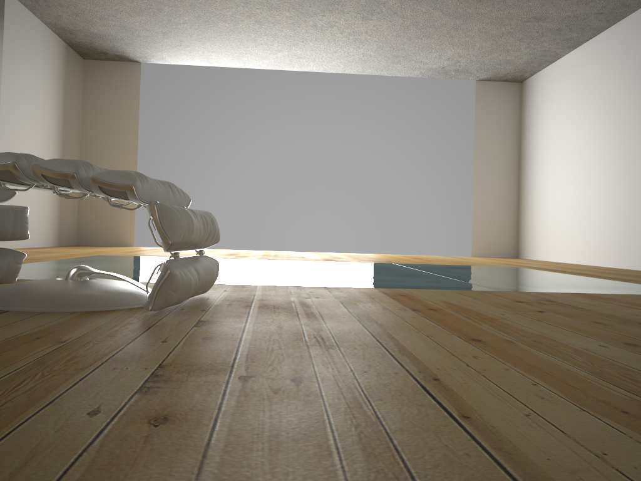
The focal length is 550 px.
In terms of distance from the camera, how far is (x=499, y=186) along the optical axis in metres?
7.70

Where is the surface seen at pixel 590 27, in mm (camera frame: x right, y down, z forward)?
(2771, -2016, 5693)

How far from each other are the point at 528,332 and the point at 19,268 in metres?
1.75

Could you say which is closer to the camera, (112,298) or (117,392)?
(117,392)

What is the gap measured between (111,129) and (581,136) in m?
5.78

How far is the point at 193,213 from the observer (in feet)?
5.55

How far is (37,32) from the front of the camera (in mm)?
5918

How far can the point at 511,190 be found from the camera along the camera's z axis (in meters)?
7.72

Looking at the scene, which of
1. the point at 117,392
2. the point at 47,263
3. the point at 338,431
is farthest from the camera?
the point at 47,263

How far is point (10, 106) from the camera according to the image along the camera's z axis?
5401 mm

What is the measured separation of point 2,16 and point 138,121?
2292 millimetres

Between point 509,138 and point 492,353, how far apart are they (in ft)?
23.4

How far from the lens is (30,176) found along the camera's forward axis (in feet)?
5.06

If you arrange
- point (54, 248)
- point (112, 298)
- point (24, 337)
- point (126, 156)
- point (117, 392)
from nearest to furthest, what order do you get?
point (117, 392), point (24, 337), point (112, 298), point (54, 248), point (126, 156)

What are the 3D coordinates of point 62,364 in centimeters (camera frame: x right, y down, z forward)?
(-43, 23, 92)

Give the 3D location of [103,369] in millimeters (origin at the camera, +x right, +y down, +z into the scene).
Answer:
(-348, 234, 891)

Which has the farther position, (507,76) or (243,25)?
(507,76)

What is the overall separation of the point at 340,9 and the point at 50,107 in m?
3.47

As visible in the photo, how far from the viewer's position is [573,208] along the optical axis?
628 centimetres

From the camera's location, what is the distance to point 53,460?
54cm

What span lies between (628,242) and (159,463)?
5640mm

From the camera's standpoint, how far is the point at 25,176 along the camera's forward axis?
1.52 meters
